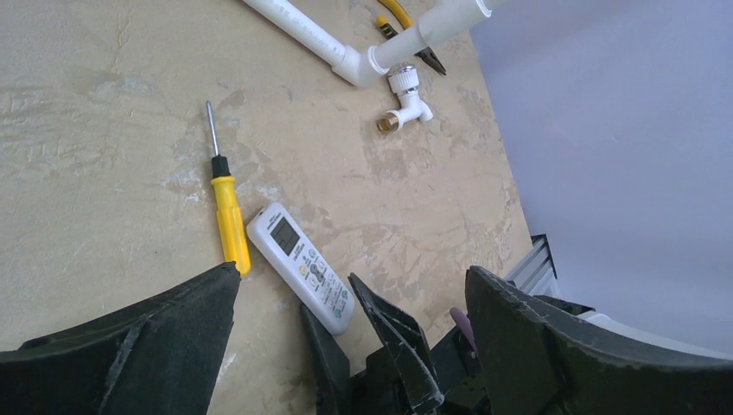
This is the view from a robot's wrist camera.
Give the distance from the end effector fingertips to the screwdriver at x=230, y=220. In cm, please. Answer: 18.1 cm
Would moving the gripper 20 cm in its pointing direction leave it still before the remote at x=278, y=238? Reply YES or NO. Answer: NO
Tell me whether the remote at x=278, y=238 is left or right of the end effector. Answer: left
